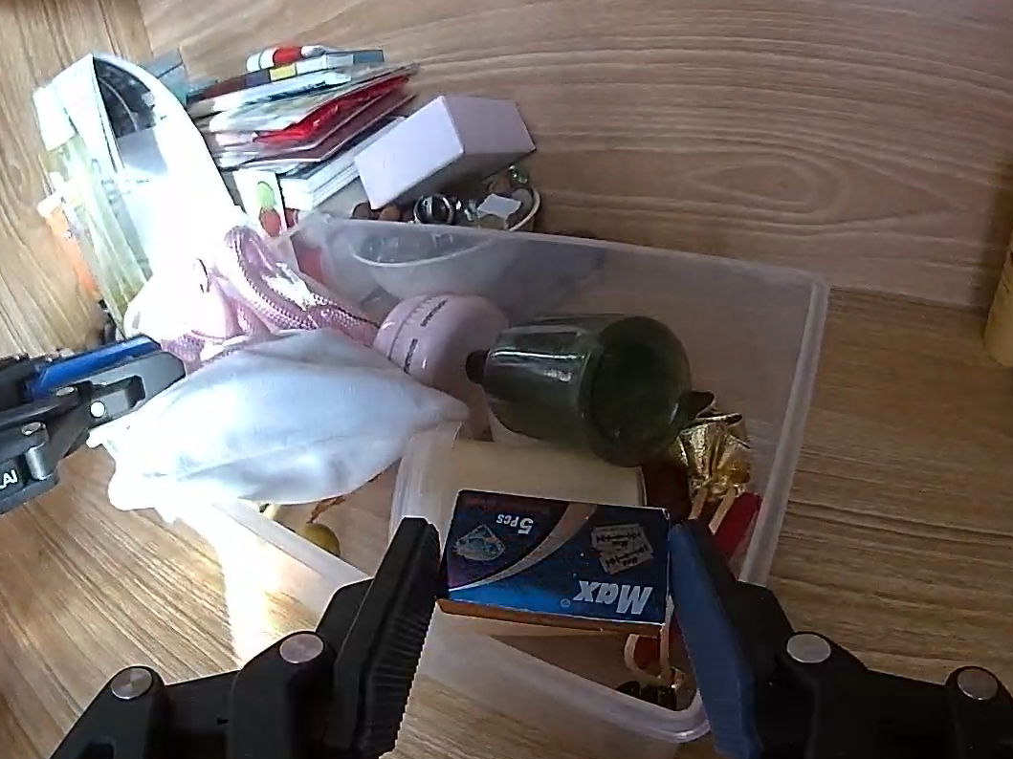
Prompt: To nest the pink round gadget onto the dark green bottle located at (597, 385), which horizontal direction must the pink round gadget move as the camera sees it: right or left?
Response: right

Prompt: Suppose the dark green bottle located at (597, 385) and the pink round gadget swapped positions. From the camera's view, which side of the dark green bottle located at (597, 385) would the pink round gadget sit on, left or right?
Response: right

